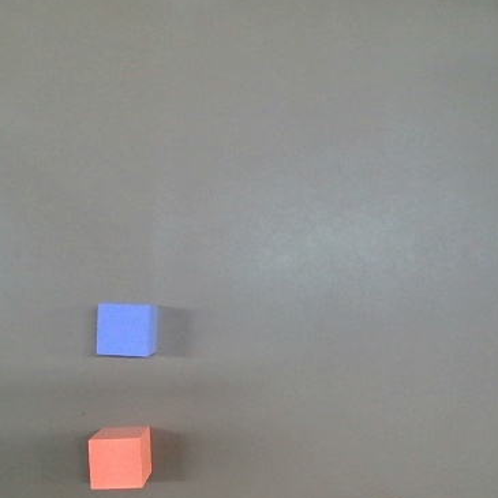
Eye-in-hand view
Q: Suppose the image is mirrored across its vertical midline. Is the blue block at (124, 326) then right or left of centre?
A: right
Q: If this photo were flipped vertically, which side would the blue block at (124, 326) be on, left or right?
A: left
